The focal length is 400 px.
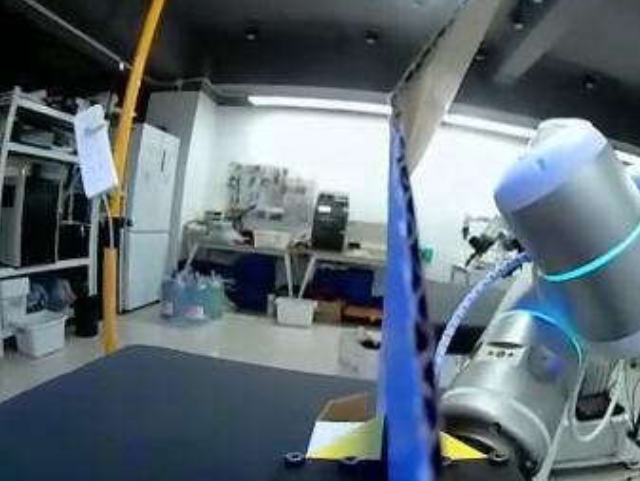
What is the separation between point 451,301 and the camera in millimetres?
1651

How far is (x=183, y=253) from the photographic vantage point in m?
4.62

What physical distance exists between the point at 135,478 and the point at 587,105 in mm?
5534

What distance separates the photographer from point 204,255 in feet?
15.36

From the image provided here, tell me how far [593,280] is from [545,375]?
0.09m

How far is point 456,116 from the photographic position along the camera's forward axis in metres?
4.61

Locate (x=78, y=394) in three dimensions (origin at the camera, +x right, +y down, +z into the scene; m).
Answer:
(-0.364, 0.208, 0.478)

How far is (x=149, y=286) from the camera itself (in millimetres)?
4157

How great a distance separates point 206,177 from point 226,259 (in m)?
1.21

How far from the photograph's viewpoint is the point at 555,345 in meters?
0.28

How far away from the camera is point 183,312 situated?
3663mm

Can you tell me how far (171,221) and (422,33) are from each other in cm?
358.3

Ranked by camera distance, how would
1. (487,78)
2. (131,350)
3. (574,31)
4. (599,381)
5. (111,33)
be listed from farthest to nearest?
1. (487,78)
2. (111,33)
3. (574,31)
4. (599,381)
5. (131,350)

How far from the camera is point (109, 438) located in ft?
1.27

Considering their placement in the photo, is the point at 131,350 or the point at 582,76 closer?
the point at 131,350

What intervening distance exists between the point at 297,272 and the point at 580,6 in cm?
385.4

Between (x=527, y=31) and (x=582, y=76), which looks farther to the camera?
(x=582, y=76)

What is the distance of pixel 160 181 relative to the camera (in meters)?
4.25

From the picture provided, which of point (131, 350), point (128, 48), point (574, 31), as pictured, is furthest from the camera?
point (128, 48)

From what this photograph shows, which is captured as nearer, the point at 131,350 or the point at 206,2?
the point at 131,350

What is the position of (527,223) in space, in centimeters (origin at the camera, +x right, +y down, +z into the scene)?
(14.1, -1.4, 24.9)

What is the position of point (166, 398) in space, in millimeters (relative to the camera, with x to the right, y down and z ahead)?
(-233, 220, 523)

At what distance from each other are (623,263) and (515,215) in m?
0.09
